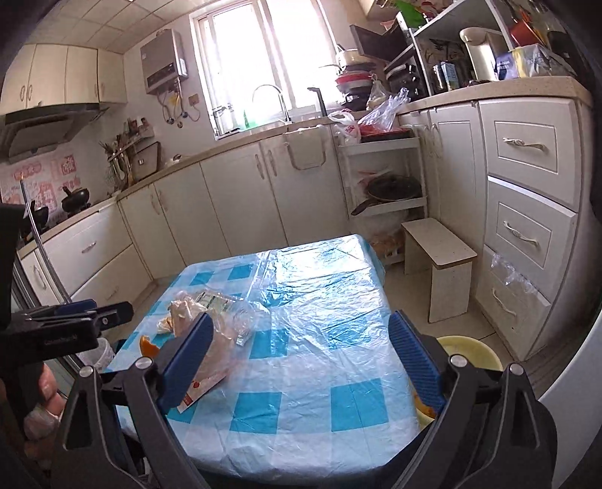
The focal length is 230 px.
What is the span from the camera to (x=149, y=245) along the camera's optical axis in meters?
1.358

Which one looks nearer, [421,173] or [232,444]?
[232,444]

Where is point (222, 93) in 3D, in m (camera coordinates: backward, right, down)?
(-1.441, -0.615, -1.254)

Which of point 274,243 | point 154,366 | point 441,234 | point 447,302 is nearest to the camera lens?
point 154,366

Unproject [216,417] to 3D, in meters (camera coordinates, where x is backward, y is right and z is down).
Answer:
(-0.202, -0.096, 0.188)

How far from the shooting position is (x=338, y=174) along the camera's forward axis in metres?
1.121

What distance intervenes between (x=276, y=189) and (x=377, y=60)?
115.6 cm

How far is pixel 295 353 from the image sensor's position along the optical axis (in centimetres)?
27.7

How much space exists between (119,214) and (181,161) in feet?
2.099

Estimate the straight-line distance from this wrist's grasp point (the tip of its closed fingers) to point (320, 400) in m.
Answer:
0.141

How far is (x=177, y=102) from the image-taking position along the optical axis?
134.2cm

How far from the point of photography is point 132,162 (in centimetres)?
144.6

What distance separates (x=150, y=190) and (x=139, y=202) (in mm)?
138

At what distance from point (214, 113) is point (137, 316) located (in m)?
1.583

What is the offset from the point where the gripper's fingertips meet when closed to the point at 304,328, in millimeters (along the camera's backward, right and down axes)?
(-186, 4, 72)

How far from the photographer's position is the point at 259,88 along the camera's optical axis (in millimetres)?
1425

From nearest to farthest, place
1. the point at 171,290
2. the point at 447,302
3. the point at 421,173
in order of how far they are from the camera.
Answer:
the point at 171,290 < the point at 447,302 < the point at 421,173

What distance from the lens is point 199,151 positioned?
5.132 ft

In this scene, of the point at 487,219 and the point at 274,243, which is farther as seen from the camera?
the point at 274,243

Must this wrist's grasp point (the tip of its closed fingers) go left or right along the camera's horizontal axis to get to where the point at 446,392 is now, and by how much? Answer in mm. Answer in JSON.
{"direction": "right", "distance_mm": 49}

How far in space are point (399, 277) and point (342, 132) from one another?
70.3cm

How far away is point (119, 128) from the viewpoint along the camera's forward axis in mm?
1375

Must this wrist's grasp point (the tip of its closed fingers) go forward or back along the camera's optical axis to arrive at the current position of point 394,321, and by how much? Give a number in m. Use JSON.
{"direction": "back", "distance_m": 0.025}

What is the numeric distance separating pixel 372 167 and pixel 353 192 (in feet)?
0.612

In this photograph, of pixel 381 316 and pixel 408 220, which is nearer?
pixel 381 316

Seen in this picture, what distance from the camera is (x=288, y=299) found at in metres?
0.388

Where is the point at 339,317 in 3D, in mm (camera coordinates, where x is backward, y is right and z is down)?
(-318, 55, 92)
